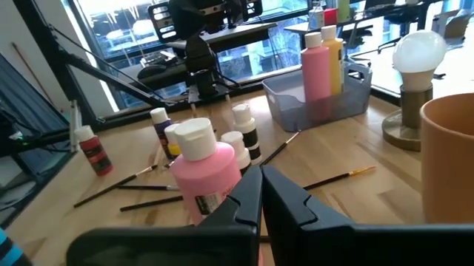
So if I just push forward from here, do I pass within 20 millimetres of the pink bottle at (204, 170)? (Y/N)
N
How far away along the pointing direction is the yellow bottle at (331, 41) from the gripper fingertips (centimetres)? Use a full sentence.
The fingertips would come level with the yellow bottle at (331, 41) after a forward move of 38.7 centimetres.
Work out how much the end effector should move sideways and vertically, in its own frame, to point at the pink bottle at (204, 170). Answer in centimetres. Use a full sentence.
In gripper coordinates, pointing the fingers straight at the pink bottle at (204, 170) calls for a shift of 3.7 centimetres left and 2.7 centimetres down.
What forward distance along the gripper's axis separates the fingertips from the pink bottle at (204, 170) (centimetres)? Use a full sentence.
The approach-axis offset between the TCP and the pink bottle at (204, 170) is 5.2 centimetres.
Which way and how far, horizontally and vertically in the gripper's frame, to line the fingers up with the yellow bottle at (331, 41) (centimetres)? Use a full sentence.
The alignment correction needed for the yellow bottle at (331, 41) in the tool frame is 15.5 centimetres right and 6.1 centimetres up.
